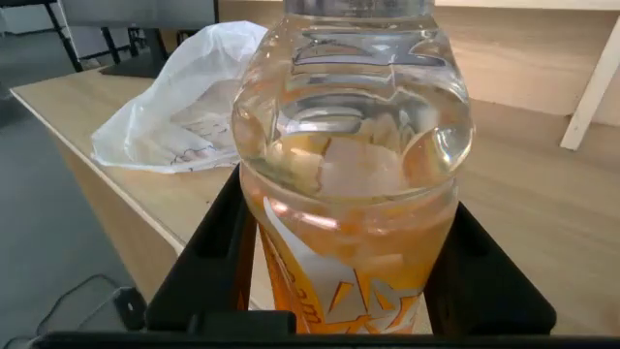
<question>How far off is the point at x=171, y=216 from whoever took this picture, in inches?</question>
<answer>14.6 inches</answer>
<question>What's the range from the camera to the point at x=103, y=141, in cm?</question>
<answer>48.3 centimeters</answer>
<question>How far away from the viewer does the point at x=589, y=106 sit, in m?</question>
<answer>0.380 meters</answer>
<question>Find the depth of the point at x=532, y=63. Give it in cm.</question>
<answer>48.0 centimeters</answer>
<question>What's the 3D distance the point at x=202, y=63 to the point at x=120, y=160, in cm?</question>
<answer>26.2 centimeters</answer>
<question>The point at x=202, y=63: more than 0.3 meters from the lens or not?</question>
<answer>yes</answer>
